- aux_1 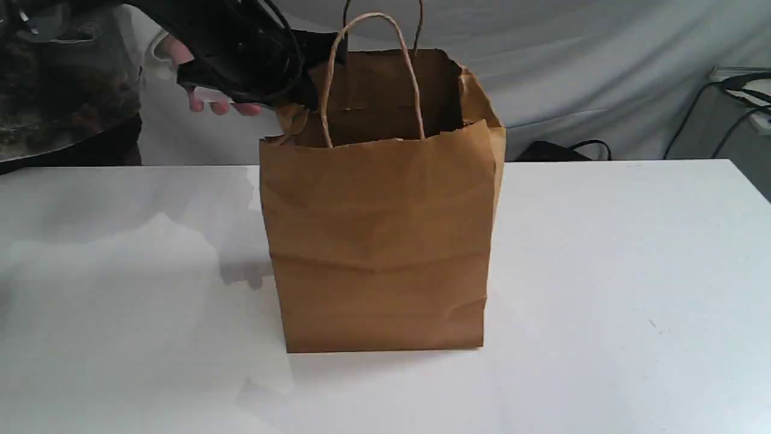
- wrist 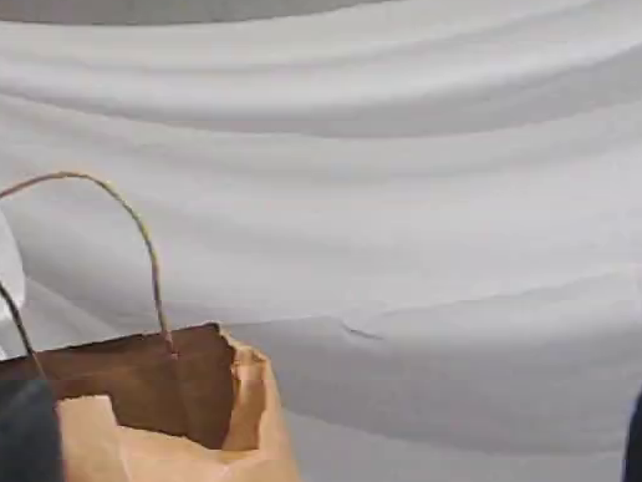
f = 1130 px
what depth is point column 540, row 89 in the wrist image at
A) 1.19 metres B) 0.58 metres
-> A) 1.19 metres
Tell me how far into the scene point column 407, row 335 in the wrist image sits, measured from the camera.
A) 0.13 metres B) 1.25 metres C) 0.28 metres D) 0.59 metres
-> B) 1.25 metres
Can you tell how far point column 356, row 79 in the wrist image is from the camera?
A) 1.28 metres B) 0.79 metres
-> A) 1.28 metres
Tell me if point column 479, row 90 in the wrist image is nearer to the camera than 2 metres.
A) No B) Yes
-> B) Yes
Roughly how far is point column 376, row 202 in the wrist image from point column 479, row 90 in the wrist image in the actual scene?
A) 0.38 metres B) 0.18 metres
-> B) 0.18 metres
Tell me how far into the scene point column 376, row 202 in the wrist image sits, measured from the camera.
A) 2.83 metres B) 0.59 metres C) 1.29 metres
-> C) 1.29 metres
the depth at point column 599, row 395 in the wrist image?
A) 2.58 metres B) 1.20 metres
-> B) 1.20 metres
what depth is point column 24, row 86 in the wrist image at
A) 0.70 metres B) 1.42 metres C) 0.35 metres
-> B) 1.42 metres
